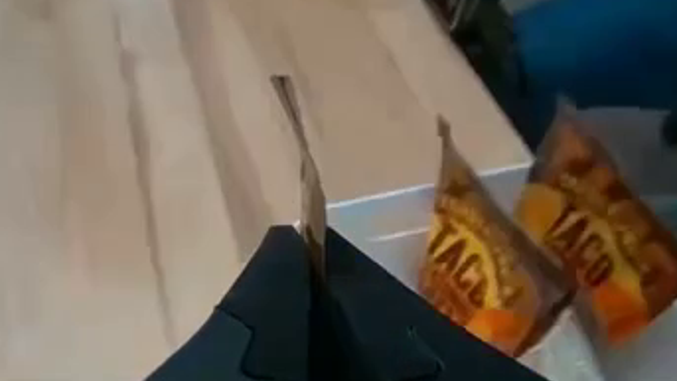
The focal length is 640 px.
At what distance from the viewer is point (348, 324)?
2.91 inches

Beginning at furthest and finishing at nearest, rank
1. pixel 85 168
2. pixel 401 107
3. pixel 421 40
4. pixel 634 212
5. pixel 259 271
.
pixel 421 40
pixel 401 107
pixel 85 168
pixel 634 212
pixel 259 271

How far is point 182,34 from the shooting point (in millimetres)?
468

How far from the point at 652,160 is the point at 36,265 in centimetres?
140.0

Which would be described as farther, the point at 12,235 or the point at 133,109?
the point at 133,109

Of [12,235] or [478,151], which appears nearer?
[12,235]

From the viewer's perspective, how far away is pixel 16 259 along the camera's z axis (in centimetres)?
34.5

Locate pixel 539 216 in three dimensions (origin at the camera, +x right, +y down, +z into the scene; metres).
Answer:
(0.081, 0.010, 0.281)

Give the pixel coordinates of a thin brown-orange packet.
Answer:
(312, 198)

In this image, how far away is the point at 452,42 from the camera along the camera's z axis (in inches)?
18.42

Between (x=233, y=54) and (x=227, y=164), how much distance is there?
0.340 ft

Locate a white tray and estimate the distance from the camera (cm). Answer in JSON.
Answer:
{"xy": [427, 202], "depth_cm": 29.3}

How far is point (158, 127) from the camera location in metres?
0.41

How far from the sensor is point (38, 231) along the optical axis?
357mm

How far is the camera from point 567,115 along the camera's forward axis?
27.5 cm

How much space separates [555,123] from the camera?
27.9cm

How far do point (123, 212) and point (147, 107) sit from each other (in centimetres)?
8.7

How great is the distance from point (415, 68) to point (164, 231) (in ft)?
0.68

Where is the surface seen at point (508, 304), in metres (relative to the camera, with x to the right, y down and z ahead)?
(0.060, 0.041, 0.247)
